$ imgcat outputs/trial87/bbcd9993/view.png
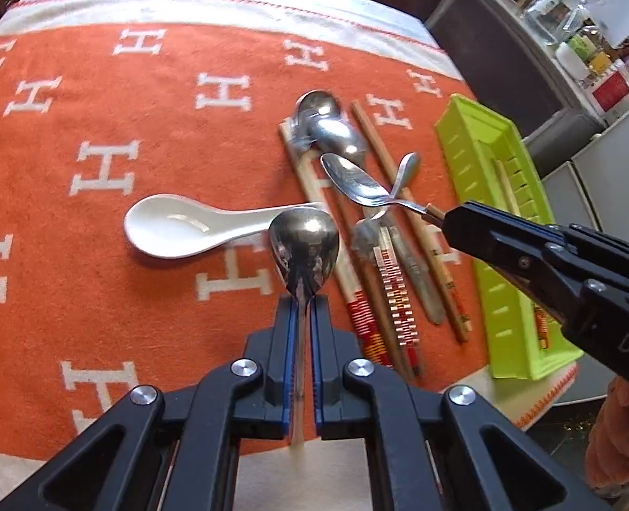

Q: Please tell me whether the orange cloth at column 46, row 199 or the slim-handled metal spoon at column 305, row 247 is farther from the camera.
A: the orange cloth
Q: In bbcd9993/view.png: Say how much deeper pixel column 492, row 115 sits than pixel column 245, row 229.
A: 129 millimeters
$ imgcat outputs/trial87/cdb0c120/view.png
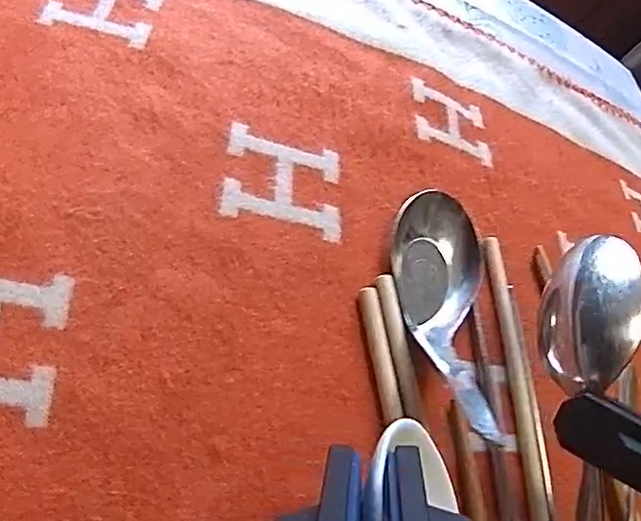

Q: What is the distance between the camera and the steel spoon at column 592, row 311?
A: 171 millimeters
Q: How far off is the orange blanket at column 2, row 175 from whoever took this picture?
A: 168 millimeters
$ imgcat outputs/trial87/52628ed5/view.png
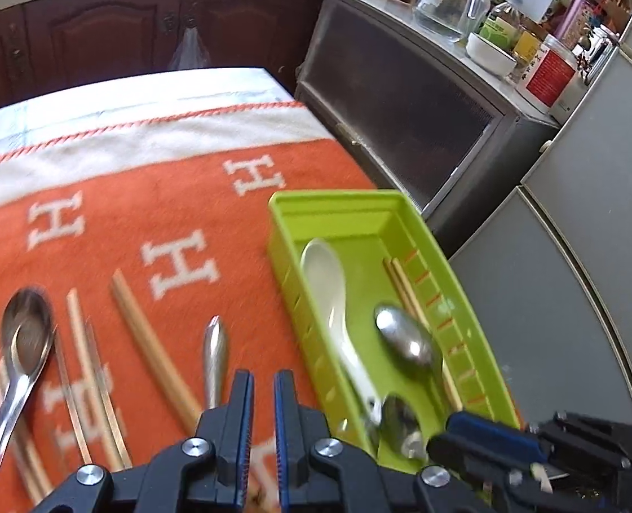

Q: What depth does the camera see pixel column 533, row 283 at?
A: 549 millimeters
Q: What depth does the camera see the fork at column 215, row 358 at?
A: 193 millimeters
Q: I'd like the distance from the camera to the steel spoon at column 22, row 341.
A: 149 millimeters
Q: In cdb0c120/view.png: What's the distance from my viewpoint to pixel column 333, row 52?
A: 279 millimeters
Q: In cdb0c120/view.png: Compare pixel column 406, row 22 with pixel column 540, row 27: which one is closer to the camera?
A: pixel column 406, row 22
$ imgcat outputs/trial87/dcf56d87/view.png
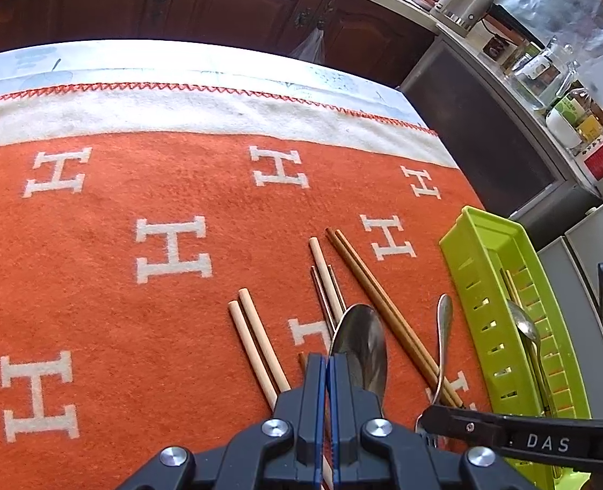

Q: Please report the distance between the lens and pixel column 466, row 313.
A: 263 millimeters
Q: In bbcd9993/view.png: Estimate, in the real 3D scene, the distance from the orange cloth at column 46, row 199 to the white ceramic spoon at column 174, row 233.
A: 99 millimeters
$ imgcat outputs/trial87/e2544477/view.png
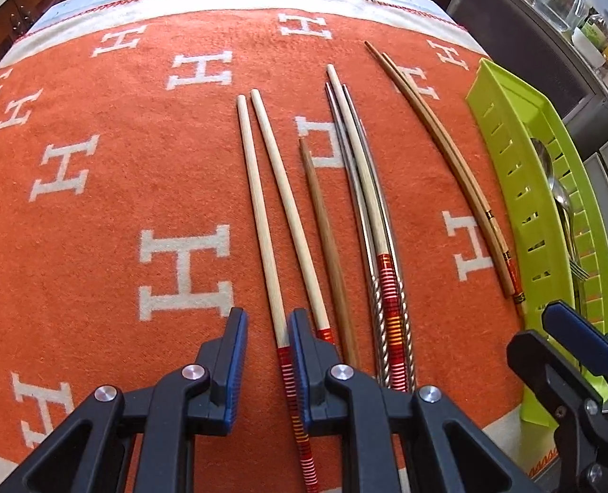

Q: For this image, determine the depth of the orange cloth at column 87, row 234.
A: 125 millimeters
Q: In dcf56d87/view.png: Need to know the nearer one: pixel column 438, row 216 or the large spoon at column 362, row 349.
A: the large spoon at column 362, row 349
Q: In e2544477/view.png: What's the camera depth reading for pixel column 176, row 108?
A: 160 millimeters
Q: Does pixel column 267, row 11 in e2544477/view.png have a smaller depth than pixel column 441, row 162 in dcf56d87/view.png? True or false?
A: true
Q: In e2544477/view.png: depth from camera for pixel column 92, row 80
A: 158 millimeters
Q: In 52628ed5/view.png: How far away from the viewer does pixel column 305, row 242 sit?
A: 271 millimeters
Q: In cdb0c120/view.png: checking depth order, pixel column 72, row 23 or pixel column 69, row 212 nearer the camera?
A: pixel column 69, row 212
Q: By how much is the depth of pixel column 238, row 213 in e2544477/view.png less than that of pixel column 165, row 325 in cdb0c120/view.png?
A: 26 millimeters
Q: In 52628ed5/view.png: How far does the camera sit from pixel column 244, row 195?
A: 283 millimeters
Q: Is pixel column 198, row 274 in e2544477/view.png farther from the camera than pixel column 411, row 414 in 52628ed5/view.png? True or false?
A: false
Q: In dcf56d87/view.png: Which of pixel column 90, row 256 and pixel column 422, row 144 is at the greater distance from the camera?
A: pixel column 422, row 144
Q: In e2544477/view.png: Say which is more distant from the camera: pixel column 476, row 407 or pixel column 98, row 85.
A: pixel column 98, row 85
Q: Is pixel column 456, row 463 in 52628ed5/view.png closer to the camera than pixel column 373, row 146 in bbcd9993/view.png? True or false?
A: true
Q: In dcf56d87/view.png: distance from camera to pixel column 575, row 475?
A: 186 millimeters
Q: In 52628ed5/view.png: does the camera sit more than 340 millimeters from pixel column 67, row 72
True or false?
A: true
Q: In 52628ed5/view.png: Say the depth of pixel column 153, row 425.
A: 160 millimeters
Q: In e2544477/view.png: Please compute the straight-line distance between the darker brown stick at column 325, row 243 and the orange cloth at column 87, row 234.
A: 127 millimeters
